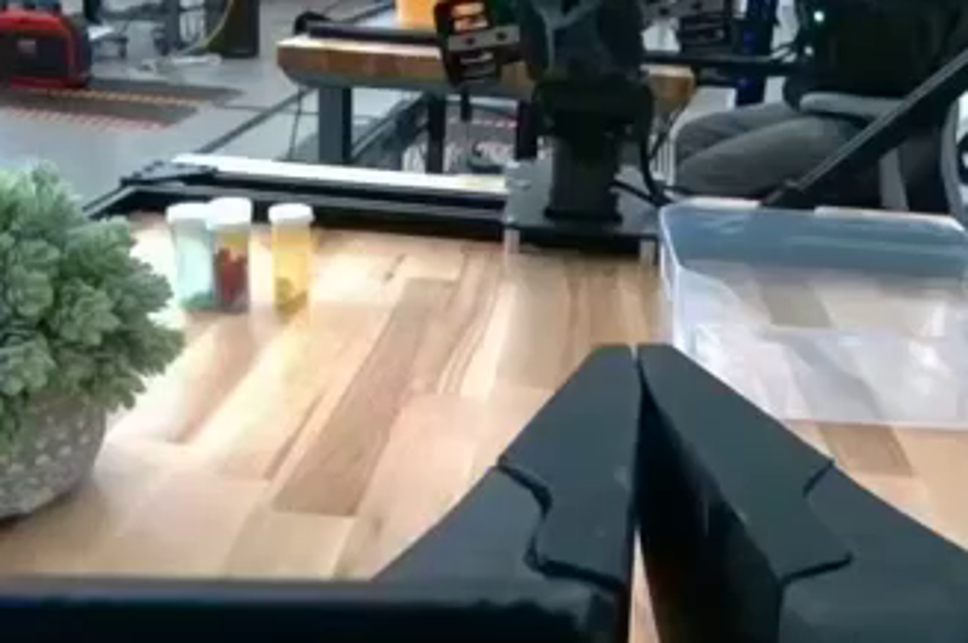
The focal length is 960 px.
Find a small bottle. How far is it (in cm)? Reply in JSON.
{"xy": [290, 216], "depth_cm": 61.1}
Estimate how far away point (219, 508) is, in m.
0.405
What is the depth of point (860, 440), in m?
0.495
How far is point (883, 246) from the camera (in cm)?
62.2
